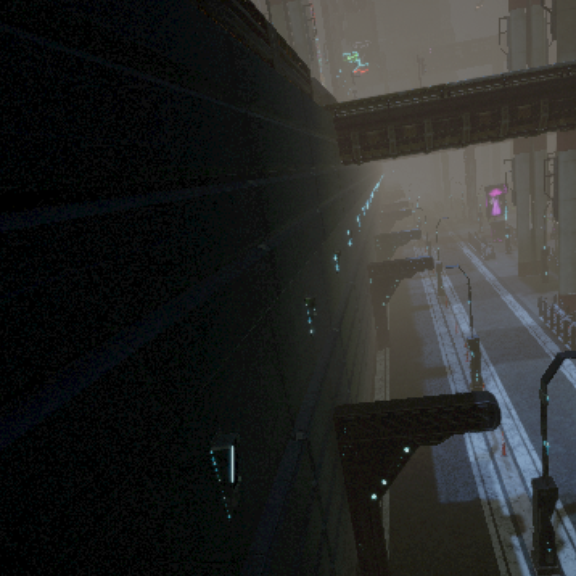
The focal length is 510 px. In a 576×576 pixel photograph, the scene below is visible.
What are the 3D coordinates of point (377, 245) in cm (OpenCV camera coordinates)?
(698, -309, 3978)

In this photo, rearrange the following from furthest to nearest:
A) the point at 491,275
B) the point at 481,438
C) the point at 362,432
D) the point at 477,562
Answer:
1. the point at 491,275
2. the point at 481,438
3. the point at 477,562
4. the point at 362,432

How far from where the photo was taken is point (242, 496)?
572 centimetres

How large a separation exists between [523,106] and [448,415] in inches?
506

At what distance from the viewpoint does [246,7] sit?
10887 millimetres

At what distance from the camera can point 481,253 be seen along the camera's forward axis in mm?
49926

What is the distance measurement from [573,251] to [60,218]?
3074 centimetres

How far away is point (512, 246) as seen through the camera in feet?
170

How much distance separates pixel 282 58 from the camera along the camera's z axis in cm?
1472

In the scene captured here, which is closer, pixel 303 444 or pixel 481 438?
pixel 303 444

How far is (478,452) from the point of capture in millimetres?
16887

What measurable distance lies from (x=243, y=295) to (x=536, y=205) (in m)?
37.5

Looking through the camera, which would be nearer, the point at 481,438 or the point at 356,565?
the point at 356,565

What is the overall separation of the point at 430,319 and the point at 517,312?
5412 mm

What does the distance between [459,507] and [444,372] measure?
34.7ft

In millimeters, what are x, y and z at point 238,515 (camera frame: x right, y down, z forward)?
(-541, 2549, 5530)

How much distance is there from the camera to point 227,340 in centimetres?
547

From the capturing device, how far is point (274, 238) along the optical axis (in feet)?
28.0

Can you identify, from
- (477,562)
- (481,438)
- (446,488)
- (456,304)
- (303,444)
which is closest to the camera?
(303,444)

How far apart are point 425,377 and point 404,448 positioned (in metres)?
13.7

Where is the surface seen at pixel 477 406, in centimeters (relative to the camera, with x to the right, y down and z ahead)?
(406, 253, 1042)

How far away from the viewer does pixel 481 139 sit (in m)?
19.4

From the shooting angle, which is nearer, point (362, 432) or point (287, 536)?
point (287, 536)
